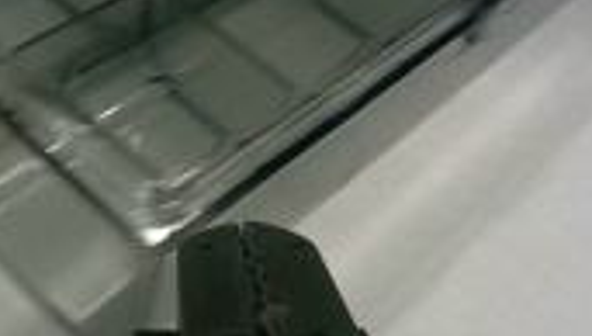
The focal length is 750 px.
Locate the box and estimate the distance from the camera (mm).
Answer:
(102, 43), 167 mm

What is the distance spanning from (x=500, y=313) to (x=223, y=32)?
0.314 ft

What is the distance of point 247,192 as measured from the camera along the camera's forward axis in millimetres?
104

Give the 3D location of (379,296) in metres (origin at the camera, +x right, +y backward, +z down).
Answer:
(0.017, -0.164, 0.028)

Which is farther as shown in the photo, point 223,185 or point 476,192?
point 476,192

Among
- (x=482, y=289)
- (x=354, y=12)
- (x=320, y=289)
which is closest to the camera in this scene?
(x=320, y=289)

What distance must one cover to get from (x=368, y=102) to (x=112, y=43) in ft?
0.213

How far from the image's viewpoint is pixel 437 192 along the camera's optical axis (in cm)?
19.0

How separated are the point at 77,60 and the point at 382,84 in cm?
6.9

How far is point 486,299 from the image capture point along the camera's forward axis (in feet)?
0.565

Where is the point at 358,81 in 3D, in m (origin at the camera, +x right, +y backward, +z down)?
(0.010, -0.133, -0.014)

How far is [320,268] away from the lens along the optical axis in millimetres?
94

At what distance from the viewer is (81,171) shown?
0.343 ft

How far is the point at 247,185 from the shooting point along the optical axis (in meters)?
0.104

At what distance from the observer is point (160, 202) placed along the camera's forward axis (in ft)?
0.318

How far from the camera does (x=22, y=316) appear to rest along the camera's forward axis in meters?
0.136

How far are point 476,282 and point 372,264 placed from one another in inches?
0.96

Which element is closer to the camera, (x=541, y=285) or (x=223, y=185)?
(x=223, y=185)
